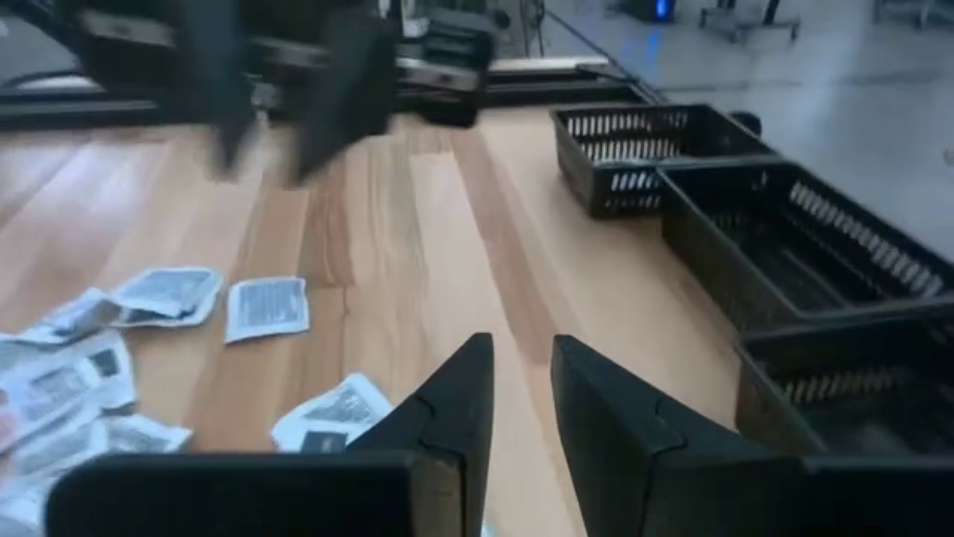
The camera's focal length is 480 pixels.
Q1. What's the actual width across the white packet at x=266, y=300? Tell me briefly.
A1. The width of the white packet at x=266, y=300 is 47 mm.

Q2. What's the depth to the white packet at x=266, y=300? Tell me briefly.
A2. The white packet at x=266, y=300 has a depth from the camera of 301 mm.

